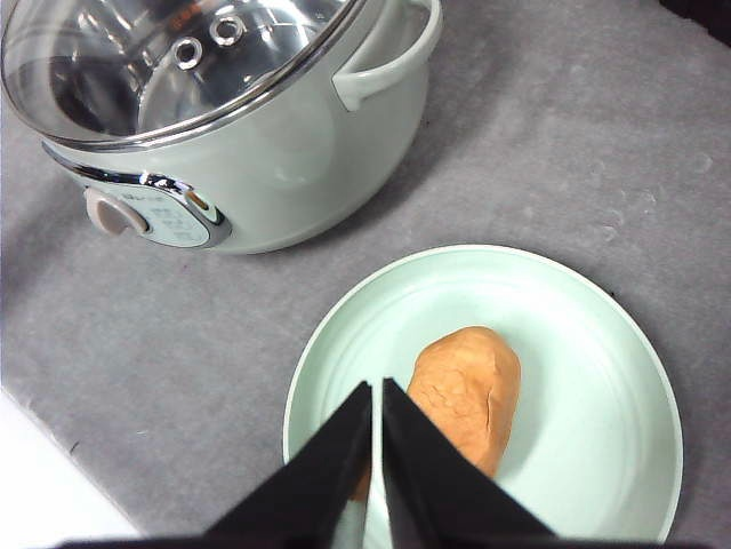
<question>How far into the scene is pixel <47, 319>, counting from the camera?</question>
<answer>39.9 cm</answer>
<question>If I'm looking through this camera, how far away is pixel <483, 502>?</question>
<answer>7.4 cm</answer>
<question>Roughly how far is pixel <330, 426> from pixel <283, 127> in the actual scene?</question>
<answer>19.4 cm</answer>
